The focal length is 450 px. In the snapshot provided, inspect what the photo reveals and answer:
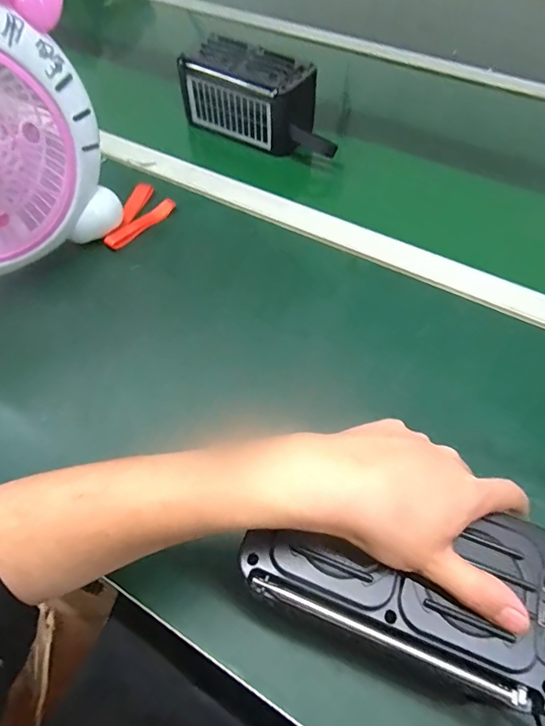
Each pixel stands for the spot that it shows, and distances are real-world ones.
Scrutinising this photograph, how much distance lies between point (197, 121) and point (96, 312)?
363 millimetres

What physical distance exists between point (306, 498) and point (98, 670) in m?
0.395

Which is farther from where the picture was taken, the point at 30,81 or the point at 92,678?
the point at 92,678

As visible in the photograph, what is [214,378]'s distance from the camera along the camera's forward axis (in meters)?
0.469

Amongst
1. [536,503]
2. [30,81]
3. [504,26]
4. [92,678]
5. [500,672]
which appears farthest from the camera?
[504,26]

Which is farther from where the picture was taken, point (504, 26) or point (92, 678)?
point (504, 26)

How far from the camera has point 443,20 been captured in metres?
0.946

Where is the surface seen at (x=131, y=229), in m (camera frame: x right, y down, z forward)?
(-0.167, -0.157, 0.531)

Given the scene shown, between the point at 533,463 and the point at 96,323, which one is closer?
the point at 533,463

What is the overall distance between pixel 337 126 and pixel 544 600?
112.9cm

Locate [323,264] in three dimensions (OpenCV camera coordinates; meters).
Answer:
(0.055, -0.106, 0.487)

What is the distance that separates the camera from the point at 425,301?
0.466 metres

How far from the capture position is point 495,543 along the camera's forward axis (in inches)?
10.03

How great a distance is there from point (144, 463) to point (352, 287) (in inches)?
11.87

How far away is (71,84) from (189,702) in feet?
1.946

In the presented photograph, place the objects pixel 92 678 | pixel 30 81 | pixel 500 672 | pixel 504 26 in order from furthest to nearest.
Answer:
pixel 504 26 > pixel 92 678 > pixel 30 81 > pixel 500 672

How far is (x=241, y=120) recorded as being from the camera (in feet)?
1.989

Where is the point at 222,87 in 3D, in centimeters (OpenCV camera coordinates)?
(-6.4, -35.7, 58.3)

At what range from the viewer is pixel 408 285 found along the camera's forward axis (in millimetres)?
479

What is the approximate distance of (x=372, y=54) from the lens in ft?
3.533

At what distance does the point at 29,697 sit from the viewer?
52.9 centimetres

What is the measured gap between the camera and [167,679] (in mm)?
443

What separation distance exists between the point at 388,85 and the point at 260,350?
1011mm
